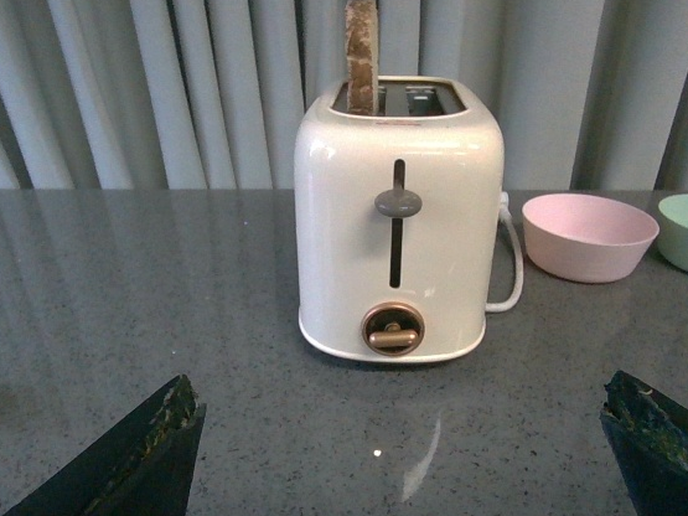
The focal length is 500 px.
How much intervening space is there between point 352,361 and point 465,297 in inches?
3.81

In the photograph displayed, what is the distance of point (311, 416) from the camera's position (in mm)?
295

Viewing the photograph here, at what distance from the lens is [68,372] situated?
334 millimetres

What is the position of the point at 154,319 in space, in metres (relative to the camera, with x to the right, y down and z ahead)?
(-0.150, 0.049, 0.389)

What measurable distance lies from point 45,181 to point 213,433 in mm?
539

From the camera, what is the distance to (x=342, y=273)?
27.8 cm

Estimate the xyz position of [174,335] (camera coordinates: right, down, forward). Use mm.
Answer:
(-127, 58, 370)

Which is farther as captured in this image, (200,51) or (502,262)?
(200,51)

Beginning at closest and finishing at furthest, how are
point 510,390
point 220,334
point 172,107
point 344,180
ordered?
1. point 344,180
2. point 510,390
3. point 220,334
4. point 172,107

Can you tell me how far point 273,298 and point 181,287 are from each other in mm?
86

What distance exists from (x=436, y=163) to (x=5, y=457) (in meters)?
0.28

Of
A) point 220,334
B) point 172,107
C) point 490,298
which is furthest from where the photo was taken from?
point 172,107

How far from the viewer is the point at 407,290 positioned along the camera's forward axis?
0.28 meters

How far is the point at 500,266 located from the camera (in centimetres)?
46.0

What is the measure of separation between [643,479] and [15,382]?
0.36m

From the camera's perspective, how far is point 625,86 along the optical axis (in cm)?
59.4

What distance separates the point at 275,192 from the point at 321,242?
38.5 centimetres

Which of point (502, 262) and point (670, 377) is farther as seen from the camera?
point (502, 262)

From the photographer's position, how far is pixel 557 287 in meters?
0.43

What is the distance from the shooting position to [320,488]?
0.25m

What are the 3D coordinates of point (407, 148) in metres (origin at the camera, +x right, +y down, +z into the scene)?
(0.032, -0.054, 0.248)

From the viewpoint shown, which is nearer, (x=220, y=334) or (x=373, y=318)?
(x=373, y=318)

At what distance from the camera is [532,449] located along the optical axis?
0.27 metres
